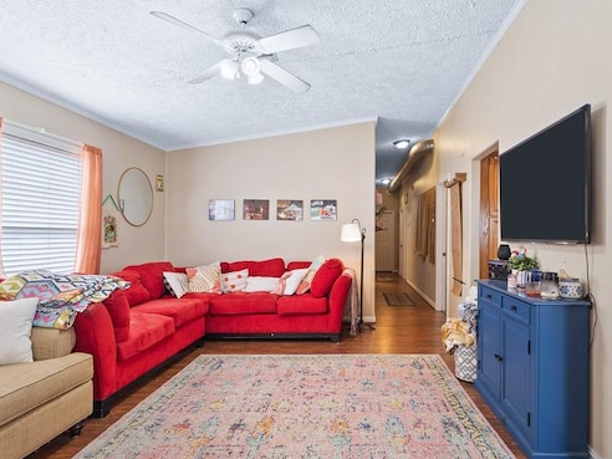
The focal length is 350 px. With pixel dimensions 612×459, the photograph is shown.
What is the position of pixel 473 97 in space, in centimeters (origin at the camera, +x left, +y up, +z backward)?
(-182, 143, -373)

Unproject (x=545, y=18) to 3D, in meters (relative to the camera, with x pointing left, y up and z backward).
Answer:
(-1.59, 1.39, -2.25)

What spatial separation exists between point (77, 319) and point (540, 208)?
10.3 ft

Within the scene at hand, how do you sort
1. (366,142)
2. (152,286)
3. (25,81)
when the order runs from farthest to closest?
(366,142) > (152,286) > (25,81)

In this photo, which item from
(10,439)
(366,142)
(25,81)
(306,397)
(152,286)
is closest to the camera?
(10,439)

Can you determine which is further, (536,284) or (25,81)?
(25,81)

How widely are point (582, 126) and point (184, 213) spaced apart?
16.0 ft

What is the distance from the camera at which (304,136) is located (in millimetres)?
5139

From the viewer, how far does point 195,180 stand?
5.38 meters

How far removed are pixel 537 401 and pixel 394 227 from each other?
1007cm

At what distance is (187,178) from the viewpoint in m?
5.40

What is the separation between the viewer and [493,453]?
6.21ft

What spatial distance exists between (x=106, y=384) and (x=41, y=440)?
527 mm

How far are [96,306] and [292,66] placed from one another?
2549 millimetres

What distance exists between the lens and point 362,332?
4428mm

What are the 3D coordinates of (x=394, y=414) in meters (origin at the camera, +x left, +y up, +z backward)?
(-0.61, -1.27, -2.33)

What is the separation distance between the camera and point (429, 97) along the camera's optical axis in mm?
4301

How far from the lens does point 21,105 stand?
10.5 ft

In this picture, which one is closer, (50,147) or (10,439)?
(10,439)

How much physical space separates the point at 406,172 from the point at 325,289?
543cm

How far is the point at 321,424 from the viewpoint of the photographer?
2242 mm

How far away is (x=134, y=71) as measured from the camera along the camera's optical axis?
10.3 feet

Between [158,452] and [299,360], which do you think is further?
[299,360]
